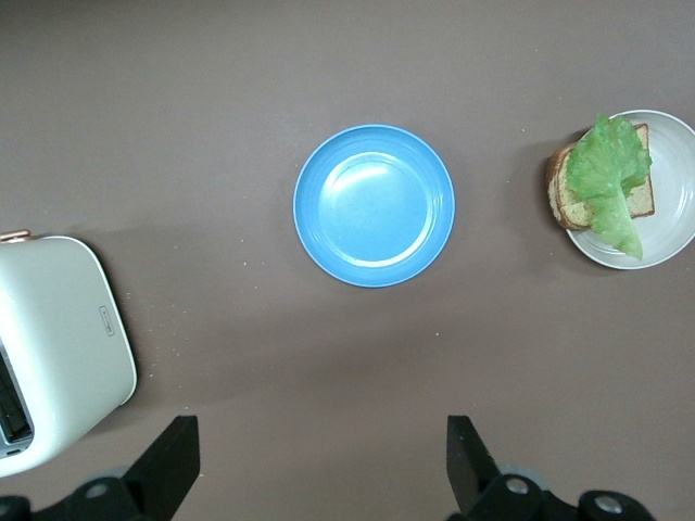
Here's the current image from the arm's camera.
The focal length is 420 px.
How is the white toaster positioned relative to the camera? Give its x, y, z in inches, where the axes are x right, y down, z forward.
(-11.3, 4.0, 16.7)
